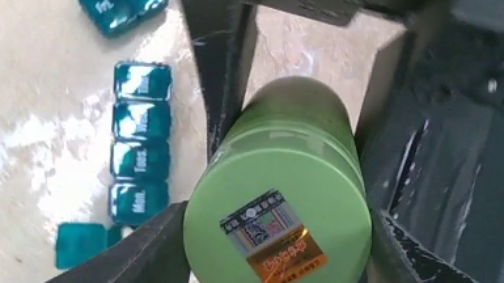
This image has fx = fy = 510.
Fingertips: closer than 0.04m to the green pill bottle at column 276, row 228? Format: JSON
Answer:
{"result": true}
